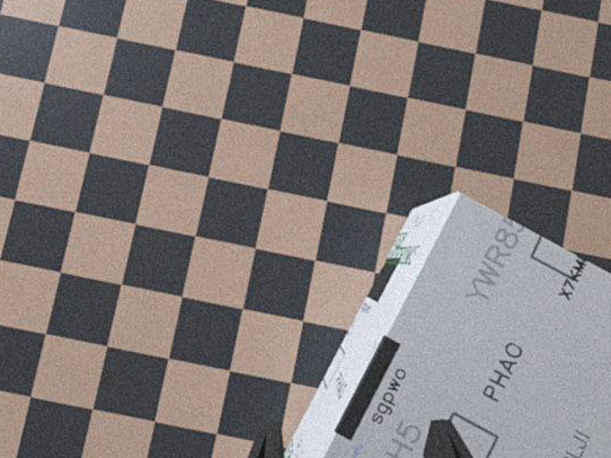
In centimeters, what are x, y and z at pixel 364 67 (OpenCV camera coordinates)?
(2.9, -7.8, 21.8)

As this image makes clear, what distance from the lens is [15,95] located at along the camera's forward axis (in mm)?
212

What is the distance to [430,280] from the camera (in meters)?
0.153

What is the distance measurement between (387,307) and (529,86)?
0.450 ft

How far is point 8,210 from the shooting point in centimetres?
20.8

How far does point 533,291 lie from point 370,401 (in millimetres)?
66

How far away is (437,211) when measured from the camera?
0.551 ft

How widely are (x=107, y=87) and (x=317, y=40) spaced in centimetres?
10.3

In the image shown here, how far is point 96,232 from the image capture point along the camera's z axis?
8.23 inches

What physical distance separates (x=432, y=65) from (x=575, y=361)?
0.143m

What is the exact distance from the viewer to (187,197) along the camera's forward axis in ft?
0.694

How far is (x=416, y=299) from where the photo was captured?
0.153 meters

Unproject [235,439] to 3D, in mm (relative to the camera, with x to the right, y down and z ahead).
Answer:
(-32, 95, 205)

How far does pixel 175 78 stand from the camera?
0.705 feet
